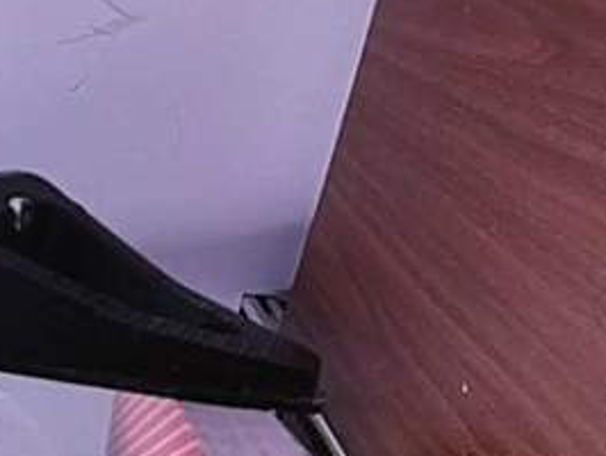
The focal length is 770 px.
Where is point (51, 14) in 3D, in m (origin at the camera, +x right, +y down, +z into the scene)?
(-0.166, -0.145, 0.487)

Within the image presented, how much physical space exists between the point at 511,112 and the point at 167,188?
288 millimetres

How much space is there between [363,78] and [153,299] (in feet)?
1.279

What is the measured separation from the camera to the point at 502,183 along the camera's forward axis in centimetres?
37.8

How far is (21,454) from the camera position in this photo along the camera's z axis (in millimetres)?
611

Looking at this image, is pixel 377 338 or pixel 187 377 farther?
pixel 377 338

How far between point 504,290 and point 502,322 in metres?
0.015

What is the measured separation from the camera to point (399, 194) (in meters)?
0.459

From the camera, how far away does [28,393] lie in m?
0.593

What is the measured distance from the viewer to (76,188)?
549 mm

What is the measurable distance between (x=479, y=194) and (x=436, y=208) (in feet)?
0.123

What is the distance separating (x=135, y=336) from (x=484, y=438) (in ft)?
0.960

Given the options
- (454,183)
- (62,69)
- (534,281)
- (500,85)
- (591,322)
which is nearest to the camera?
(591,322)

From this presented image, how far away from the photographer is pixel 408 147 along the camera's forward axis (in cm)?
45.5

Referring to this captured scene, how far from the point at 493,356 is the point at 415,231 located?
9.8cm

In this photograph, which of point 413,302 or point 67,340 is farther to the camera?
point 413,302

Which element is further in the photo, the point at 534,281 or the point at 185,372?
the point at 534,281

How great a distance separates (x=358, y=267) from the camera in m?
0.490

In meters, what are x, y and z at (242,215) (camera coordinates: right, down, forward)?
(-0.047, -0.010, 0.607)

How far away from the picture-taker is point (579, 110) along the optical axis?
0.334 m

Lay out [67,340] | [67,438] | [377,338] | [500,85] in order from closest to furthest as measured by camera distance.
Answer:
[67,340] < [500,85] < [377,338] < [67,438]

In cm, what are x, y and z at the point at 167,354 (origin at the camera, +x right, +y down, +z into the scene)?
(-2.0, 1.9, 11.3)

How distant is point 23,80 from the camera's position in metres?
0.500
